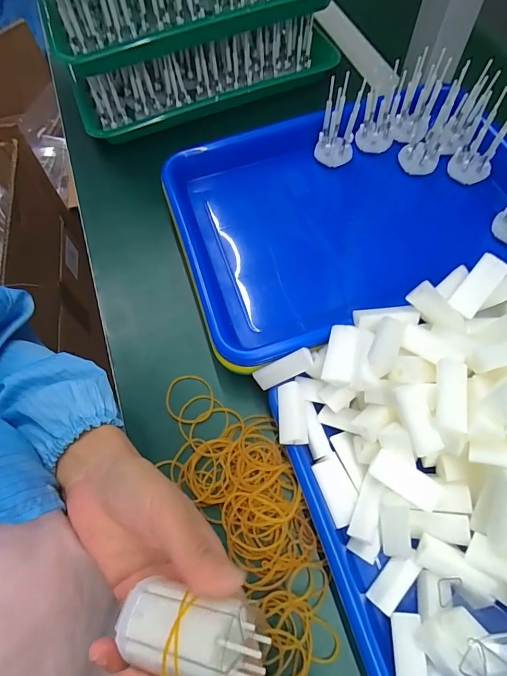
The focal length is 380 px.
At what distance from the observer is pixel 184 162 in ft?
1.309

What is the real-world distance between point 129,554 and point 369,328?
0.218 meters

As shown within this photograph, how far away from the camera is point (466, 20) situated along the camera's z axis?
39.3 centimetres

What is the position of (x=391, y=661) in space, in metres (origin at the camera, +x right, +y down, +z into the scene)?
(0.086, 0.201, 0.229)

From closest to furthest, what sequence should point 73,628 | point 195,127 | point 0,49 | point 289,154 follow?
point 73,628 → point 289,154 → point 195,127 → point 0,49

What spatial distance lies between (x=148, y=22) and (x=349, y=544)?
53.6 centimetres

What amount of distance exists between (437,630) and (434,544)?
1.89 inches

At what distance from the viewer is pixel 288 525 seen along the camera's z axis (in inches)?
10.86

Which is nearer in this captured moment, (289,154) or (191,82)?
(289,154)

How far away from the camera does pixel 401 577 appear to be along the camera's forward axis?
0.820ft

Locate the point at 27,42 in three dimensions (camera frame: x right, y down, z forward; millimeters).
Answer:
(-448, -583, 773)

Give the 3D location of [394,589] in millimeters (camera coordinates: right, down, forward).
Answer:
(93, 167, 248)

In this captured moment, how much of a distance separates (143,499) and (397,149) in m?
0.416

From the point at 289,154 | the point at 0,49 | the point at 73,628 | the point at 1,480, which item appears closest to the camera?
the point at 1,480

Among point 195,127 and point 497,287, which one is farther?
point 195,127

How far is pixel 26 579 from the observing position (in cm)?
19.3

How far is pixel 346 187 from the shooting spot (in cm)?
43.1

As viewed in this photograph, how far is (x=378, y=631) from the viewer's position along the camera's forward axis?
0.243 metres

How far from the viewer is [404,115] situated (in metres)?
0.411

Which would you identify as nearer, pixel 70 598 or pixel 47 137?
pixel 70 598

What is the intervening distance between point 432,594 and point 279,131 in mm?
420

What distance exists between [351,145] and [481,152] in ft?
0.405

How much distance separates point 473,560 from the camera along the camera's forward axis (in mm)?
237
